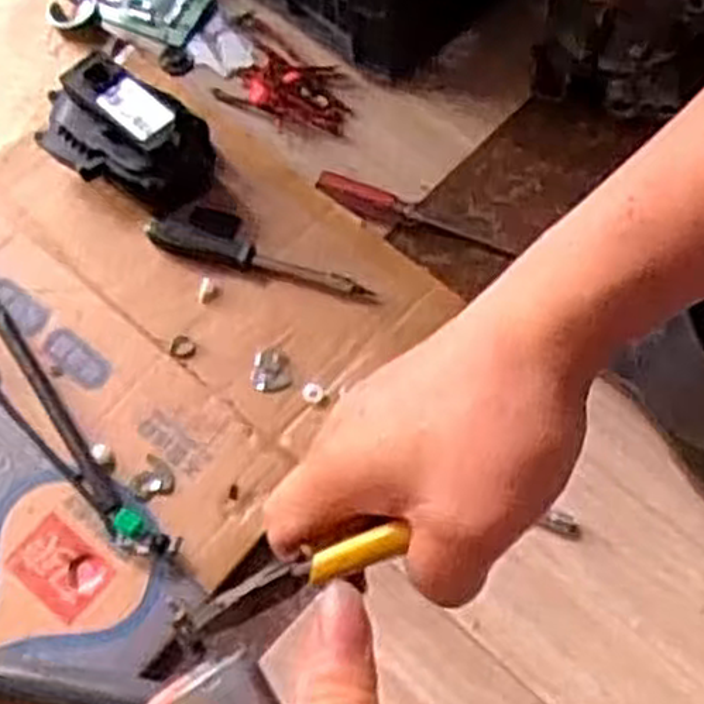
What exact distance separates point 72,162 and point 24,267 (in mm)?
85

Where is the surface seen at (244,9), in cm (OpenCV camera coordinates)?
(-9.4, -30.3, 88.9)

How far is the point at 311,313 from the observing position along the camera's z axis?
0.75m

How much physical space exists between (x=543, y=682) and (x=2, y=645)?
13.32 inches

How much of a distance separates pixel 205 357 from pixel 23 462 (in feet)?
0.45

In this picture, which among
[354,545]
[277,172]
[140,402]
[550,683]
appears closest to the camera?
[354,545]

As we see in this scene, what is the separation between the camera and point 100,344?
0.75 meters

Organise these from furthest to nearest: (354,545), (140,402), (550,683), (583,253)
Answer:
(140,402) → (550,683) → (354,545) → (583,253)

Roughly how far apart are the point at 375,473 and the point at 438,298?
45.4 cm

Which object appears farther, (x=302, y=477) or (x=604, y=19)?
(x=604, y=19)

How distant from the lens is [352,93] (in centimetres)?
83.8

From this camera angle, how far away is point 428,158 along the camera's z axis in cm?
82.4

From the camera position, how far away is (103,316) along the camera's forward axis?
0.76 metres

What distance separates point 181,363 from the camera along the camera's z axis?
73.9 centimetres

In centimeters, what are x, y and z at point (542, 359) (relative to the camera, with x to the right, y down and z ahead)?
(5.6, 0.2, 29.4)

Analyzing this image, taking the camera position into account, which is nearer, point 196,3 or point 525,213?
point 525,213

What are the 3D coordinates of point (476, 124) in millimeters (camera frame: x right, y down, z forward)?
(103, -189, 828)

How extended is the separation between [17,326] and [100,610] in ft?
0.69

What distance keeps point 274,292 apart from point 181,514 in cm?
16.9

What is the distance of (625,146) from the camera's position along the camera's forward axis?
0.81m

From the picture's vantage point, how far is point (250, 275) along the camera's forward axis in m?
0.76

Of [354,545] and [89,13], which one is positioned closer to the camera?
[354,545]

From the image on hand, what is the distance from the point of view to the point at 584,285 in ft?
0.94
